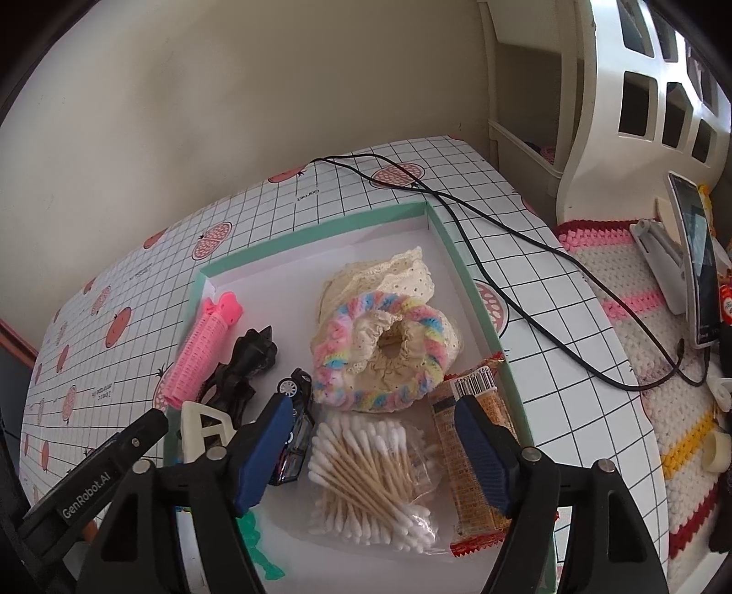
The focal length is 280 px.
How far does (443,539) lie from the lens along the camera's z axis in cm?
10.8

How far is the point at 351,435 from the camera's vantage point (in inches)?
5.22

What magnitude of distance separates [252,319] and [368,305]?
0.448 feet

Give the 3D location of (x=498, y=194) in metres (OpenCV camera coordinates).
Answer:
(0.137, -0.138, 0.259)

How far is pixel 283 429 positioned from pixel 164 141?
1.751ft

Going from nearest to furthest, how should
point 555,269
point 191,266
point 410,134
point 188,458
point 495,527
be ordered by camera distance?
point 495,527
point 188,458
point 555,269
point 191,266
point 410,134

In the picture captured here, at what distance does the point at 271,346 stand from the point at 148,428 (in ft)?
0.336

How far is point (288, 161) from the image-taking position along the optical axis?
0.416 metres

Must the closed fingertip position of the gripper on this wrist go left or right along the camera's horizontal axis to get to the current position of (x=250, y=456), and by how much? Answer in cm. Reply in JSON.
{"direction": "left", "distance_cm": 3.7}

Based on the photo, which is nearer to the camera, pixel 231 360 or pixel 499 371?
pixel 499 371

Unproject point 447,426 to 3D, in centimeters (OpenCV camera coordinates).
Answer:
(3.7, 5.1, 12.7)

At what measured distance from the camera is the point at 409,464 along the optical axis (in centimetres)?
12.2

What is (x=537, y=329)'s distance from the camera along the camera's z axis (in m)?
0.174

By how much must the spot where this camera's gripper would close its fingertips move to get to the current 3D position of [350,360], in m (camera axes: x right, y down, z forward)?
(-0.012, -0.016, 0.021)

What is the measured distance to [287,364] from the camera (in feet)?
0.644

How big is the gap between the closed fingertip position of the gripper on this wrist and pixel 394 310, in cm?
4.3

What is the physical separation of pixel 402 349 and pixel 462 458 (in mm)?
70

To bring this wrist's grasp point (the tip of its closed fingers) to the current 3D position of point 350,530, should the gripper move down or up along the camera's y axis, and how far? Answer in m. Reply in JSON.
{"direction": "down", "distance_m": 0.065}

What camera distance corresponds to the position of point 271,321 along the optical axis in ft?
0.724

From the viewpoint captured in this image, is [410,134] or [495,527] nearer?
[495,527]

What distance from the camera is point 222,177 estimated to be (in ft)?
1.348

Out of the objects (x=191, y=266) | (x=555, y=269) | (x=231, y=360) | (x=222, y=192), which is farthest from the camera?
(x=222, y=192)

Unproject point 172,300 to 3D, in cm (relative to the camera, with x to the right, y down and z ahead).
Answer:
(-24.1, -2.6, 27.9)

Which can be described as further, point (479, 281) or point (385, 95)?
point (385, 95)

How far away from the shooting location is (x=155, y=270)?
334 millimetres

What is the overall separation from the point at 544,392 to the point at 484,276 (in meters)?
0.099

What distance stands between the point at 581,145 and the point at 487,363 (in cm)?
19.8
